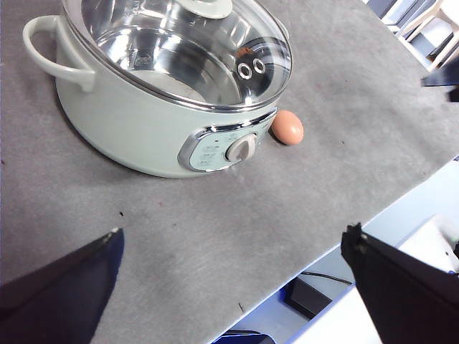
Write the position of the egg relative to the camera as x, y, z, in m, using the axes x right, y forward, z up. -> (0.079, 0.483, 0.067)
what's the x/y/z offset of the lid from the fingertips in m? camera axes: x right, y forward, z up -> (-0.069, 0.308, 0.191)
